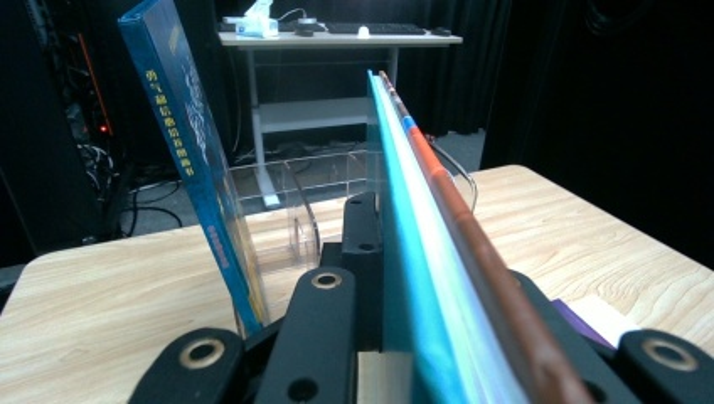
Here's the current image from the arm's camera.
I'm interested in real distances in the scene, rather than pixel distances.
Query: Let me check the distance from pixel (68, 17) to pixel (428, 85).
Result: 189.0cm
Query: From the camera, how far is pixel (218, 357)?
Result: 6.1cm
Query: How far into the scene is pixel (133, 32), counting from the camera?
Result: 13.2cm
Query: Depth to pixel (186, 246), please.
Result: 47.4cm
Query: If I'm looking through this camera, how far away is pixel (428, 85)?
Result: 240.4cm
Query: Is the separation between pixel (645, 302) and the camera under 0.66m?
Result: Yes
